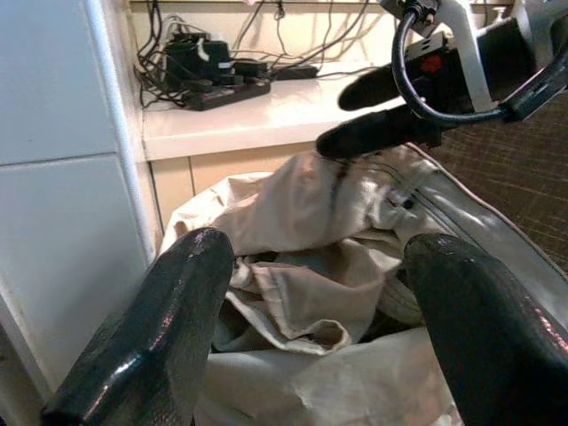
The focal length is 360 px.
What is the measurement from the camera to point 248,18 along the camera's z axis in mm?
1007

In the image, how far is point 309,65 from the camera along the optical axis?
1.073m

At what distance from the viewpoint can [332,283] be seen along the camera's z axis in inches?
10.64

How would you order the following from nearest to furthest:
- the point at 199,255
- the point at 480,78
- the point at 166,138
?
the point at 199,255, the point at 480,78, the point at 166,138

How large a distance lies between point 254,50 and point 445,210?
36.54 inches

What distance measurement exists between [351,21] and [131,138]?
101.7cm

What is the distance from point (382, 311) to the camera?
321 millimetres

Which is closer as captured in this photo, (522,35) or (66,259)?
(522,35)

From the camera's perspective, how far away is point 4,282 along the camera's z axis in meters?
0.303

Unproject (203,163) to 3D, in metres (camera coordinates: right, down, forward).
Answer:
(-0.138, -0.083, 0.593)

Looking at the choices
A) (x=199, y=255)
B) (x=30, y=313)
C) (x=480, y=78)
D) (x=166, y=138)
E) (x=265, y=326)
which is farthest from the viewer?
(x=166, y=138)

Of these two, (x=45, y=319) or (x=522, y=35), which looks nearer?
(x=522, y=35)

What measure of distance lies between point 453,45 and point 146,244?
30.7 centimetres

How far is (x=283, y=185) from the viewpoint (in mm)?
314

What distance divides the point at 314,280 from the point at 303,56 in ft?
3.290

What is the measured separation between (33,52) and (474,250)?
303 mm

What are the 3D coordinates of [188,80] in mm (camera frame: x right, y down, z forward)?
(-231, -316, 839)

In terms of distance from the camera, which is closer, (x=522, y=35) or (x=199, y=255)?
(x=199, y=255)

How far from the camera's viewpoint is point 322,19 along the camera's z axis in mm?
1082

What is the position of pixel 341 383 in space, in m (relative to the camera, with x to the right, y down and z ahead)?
(0.043, 0.134, 0.282)

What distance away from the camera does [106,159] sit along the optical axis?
0.300m

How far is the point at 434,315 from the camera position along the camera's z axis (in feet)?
0.285

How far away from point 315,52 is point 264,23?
0.607 ft
